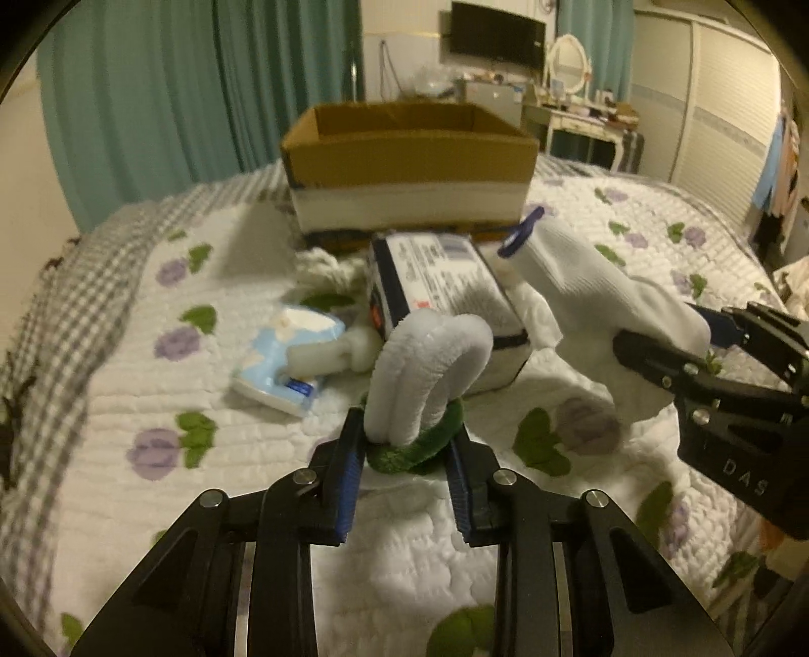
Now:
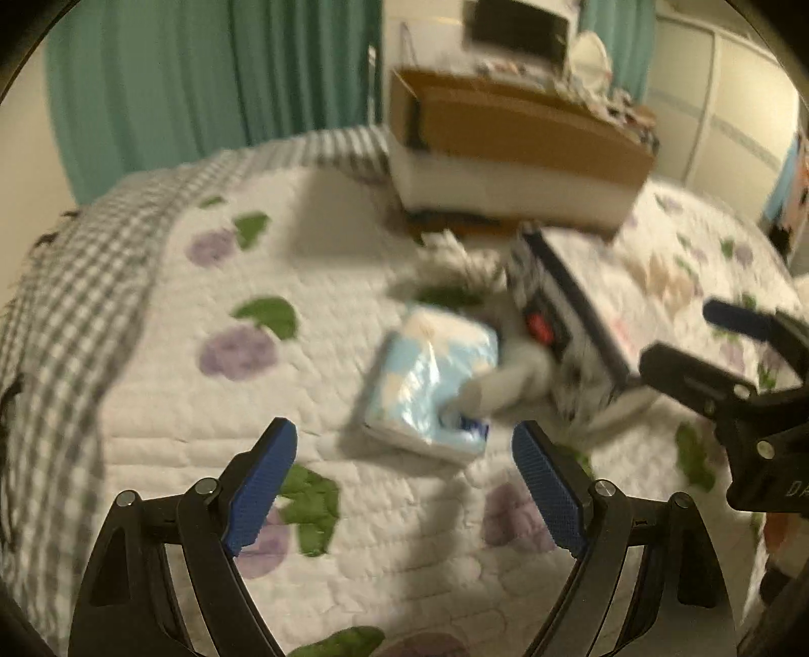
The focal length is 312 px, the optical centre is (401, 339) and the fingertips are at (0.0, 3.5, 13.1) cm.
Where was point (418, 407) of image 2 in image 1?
[260, 371]
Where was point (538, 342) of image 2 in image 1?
[370, 327]
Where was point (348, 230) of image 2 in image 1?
[264, 253]
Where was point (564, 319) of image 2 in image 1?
[382, 306]
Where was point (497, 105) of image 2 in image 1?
[353, 141]
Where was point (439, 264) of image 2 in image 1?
[310, 273]
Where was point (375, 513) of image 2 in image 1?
[234, 445]
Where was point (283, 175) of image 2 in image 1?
[229, 211]
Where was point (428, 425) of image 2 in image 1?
[267, 383]
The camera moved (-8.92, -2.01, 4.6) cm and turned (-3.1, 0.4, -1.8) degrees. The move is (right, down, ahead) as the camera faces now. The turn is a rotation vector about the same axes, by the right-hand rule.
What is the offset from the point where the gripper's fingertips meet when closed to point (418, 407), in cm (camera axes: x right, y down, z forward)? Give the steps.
In image 1: (260, 371)
Lens distortion: too large to triangulate
Estimated depth ≈ 12.1 cm
Right of the camera = (x - centre x) × depth / focal length = (418 - 401) × 12.1 / 312 = 0.7 cm
Down from the camera = (y - centre y) × depth / focal length = (407 - 339) × 12.1 / 312 = 2.6 cm
Offset = (right, down, depth) - fingertips = (0.7, 2.6, 12.1) - (0.0, 3.5, 13.1) = (0.7, -0.9, -1.0) cm
Between the fingers? maybe
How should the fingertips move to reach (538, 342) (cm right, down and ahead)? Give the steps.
In image 1: (370, 327)
Lens distortion: small
With the camera's turn undone = (370, 327) rotated by (3.1, -0.4, 1.8) degrees = (368, 309)
Parallax in x = 368 - 538 = -170 px
Pixels from centre = 368 - 401 = -33 px
Depth = (focal length × move right - pixels from centre × move ahead) / parallax = (312 × (-8.92) - (-33) × 4.6) / (-170) = (-2783.04 - (-151.8)) / (-170) = -2631.24 / (-170) = 15.5 cm
Right of the camera ≈ 7.3 cm
Down from the camera ≈ 0.2 cm
Offset = (right, down, depth) - fingertips = (7.3, 0.2, 15.5) - (0.0, 3.5, 13.1) = (7.3, -3.3, 2.4) cm
Between the fingers? no
